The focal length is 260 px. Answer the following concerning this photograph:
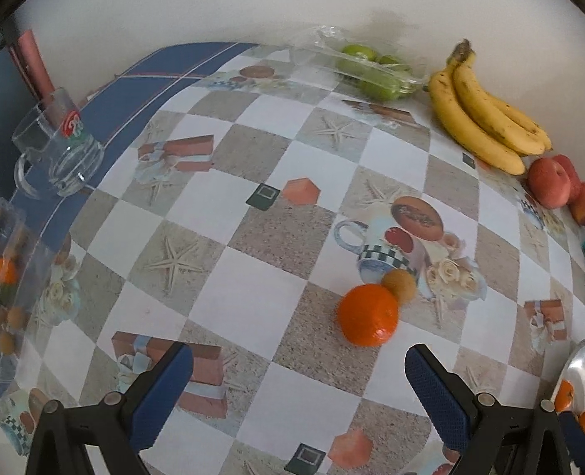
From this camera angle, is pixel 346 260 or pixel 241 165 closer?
pixel 346 260

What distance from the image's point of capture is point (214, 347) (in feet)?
0.510

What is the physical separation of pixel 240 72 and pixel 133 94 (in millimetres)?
181

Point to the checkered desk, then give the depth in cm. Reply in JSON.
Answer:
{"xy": [251, 297], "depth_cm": 17.2}

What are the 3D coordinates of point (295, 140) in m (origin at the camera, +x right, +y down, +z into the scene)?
(0.003, -0.096, 0.239)

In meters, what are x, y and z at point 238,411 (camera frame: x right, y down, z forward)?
(-0.036, 0.112, 0.136)

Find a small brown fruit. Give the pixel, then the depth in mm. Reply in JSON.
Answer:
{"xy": [399, 283], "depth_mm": 158}

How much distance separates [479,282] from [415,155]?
143mm

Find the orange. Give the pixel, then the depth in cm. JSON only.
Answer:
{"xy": [368, 314], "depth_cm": 13.7}

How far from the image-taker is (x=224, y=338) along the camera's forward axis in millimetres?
159

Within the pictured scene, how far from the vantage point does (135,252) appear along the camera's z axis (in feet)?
0.611

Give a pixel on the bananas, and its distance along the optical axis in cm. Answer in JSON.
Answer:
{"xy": [486, 118], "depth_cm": 21.7}

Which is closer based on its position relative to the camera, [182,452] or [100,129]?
[182,452]

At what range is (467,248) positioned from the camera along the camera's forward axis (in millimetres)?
193

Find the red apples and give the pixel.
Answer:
(563,189)

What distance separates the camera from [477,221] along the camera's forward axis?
206 millimetres

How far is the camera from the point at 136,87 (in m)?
0.323

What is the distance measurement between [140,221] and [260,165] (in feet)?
0.392

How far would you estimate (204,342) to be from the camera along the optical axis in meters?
0.157

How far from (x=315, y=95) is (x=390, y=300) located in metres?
0.255

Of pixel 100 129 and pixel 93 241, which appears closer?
pixel 93 241

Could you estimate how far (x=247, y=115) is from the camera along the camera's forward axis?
0.254 metres

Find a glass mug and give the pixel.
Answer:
[58, 153]
